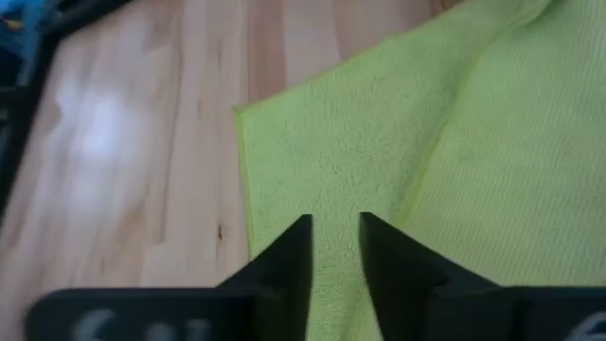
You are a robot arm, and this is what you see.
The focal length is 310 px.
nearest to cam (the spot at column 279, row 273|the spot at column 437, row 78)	the spot at column 279, row 273
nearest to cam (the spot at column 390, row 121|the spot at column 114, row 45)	the spot at column 390, row 121
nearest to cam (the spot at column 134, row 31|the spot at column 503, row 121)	the spot at column 503, row 121
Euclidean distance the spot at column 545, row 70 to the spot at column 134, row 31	40 cm
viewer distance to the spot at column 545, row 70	16 cm
